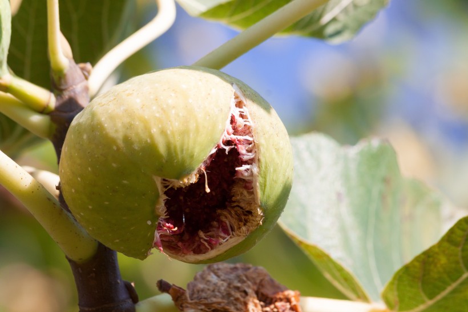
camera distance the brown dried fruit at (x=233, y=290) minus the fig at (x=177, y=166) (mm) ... 27
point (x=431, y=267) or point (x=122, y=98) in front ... point (x=122, y=98)
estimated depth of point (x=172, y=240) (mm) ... 173
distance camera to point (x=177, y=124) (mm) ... 159
